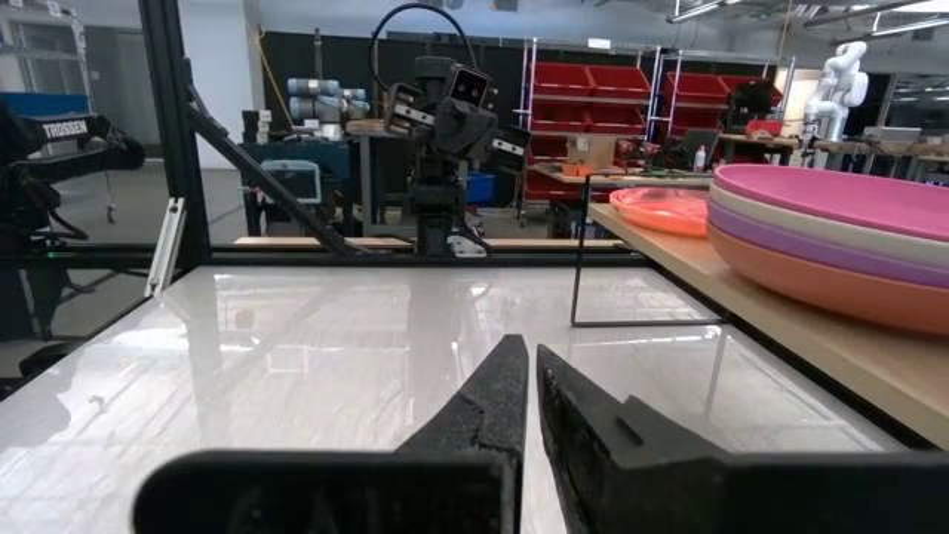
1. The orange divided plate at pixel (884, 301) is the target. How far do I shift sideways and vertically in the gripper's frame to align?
16.9 cm right and 3.1 cm down.
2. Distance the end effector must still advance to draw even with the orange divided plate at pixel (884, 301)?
Approximately 9.5 cm.
